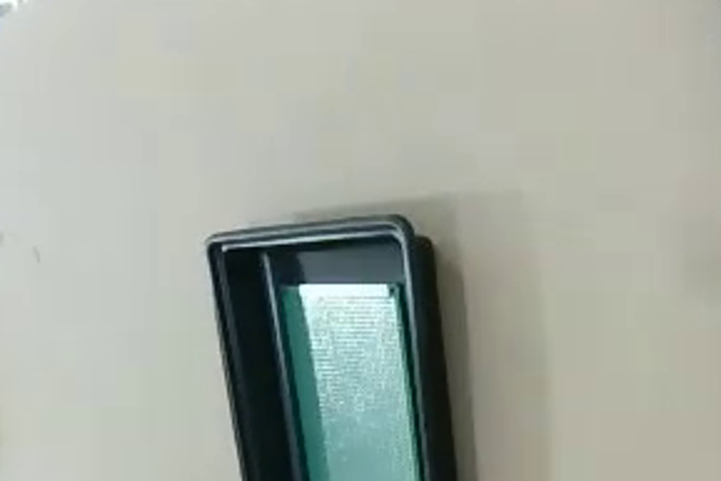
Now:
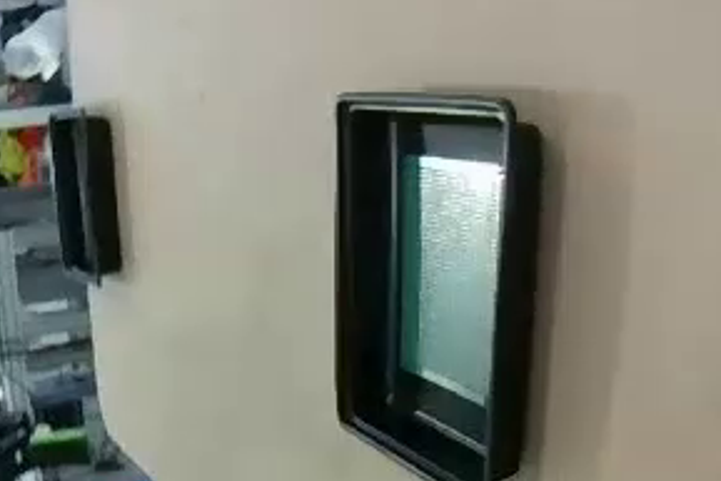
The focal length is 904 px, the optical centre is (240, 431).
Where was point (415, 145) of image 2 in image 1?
[293, 277]
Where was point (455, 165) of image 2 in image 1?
[341, 290]
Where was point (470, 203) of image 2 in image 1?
[363, 324]
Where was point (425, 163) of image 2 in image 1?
[307, 292]
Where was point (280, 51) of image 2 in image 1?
[126, 201]
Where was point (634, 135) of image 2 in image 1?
[534, 227]
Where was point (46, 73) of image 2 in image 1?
out of view
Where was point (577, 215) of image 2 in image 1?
[484, 317]
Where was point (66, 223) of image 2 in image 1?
out of view
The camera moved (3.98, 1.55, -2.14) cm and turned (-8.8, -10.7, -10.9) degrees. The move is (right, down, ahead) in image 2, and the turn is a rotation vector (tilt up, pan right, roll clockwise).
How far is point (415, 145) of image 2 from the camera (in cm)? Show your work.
Same point in image 1: (293, 277)
Lens distortion: too large to triangulate
Depth by eye ≈ 44.8 cm
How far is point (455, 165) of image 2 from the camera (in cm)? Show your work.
Same point in image 1: (341, 290)
Lens distortion: too large to triangulate
Depth by eye ≈ 42.4 cm
